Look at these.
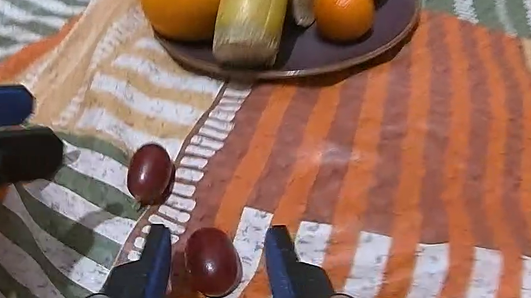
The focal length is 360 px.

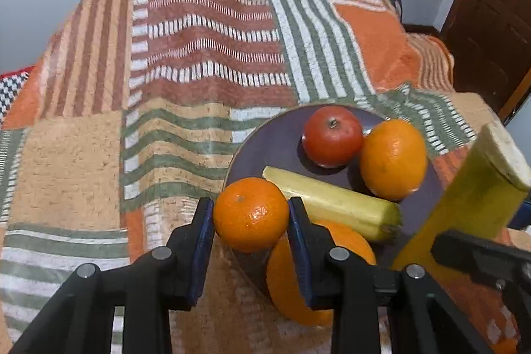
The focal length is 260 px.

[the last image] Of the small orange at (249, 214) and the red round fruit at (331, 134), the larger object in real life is the red round fruit.
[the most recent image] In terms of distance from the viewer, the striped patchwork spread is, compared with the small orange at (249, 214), farther.
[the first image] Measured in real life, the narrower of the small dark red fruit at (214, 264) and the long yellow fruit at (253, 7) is the small dark red fruit.
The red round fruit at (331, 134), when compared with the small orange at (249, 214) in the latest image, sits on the right.
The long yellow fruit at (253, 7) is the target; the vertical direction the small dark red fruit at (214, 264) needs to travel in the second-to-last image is up.
